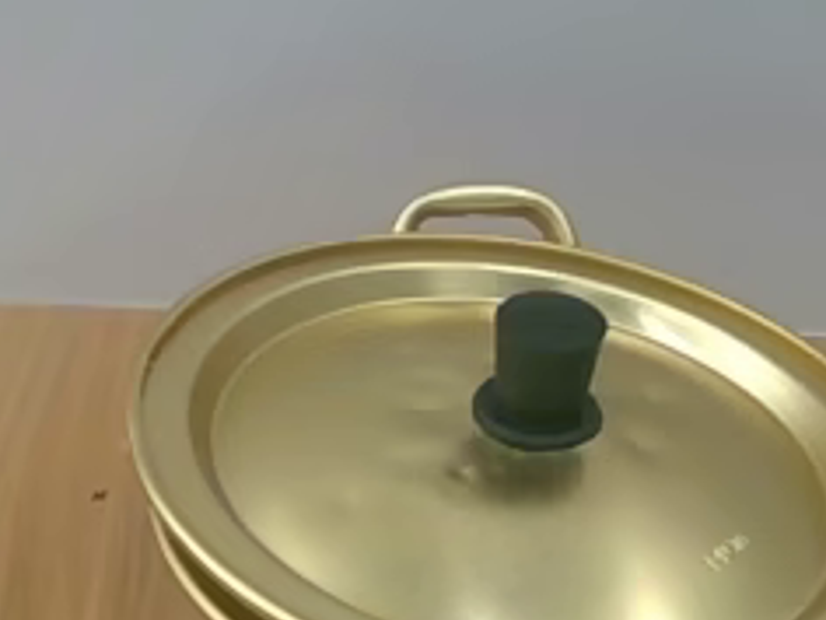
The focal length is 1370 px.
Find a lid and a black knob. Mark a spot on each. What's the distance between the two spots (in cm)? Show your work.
Lid: pixel (516, 478), depth ~ 27.5 cm
Black knob: pixel (533, 408), depth ~ 27.9 cm
Gap in the image plane ~ 1.5 cm
Depth gap = 27.9 - 27.5 = 0.4 cm
Distance = sqrt(gap in the image plane**2 + depth gap**2) = sqrt(1.5**2 + 0.4**2) = 1.6 cm
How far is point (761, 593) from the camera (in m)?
0.256
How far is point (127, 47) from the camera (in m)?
0.440
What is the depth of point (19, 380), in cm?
44.5
